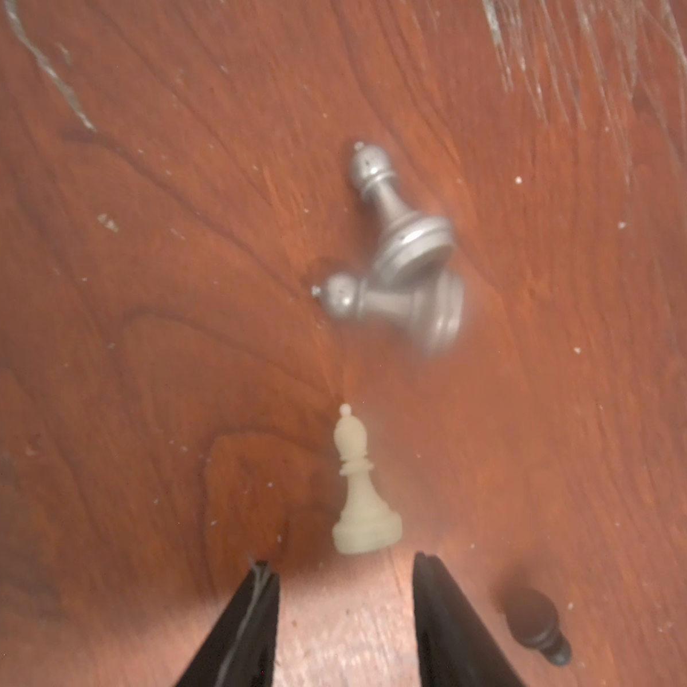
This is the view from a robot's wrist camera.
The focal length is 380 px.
<question>which way in the cam pic up or down so the jaws face the tiny pawn at (x=536, y=625)</question>
<answer>Move down in the image.</answer>
<question>How should I move — left/right, up/down — so the gripper aims at the small plastic bishop at (x=359, y=488)?</question>
<answer>About 0.1 inches to the right and 0.1 inches up.</answer>
<question>Estimate the left/right move needed to align the gripper with the tiny pawn at (x=536, y=625).</question>
<answer>Looks like 2.5 inches to the right.</answer>
<question>tcp to the small plastic bishop at (x=359, y=488) along the approach axis, how far</question>
<answer>That'd be 0.9 inches.</answer>
<question>Along the gripper's pointing direction, would the tiny pawn at (x=536, y=625) lie beyond a 1.2 inches advance?</question>
<answer>No</answer>
